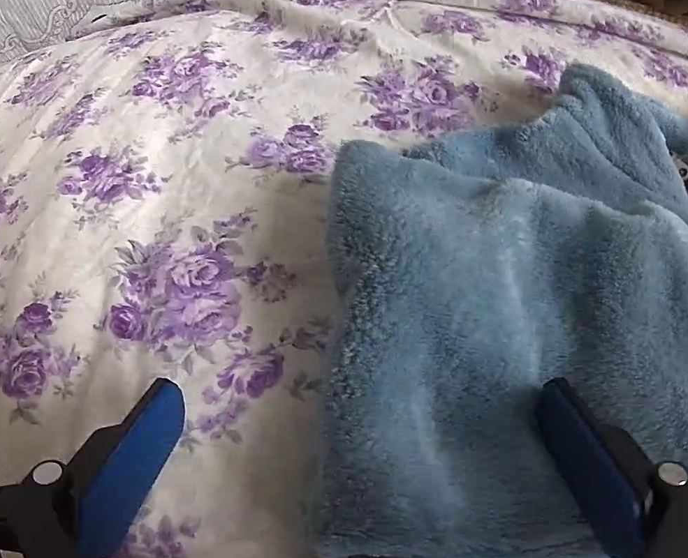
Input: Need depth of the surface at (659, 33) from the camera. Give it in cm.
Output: 21.2 cm
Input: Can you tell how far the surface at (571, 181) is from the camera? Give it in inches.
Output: 6.6 in
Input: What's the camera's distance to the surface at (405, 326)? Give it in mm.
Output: 109 mm
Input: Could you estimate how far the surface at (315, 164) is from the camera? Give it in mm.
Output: 201 mm
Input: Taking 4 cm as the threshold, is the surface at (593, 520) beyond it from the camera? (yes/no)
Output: yes
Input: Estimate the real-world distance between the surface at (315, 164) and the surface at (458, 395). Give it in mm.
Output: 139 mm
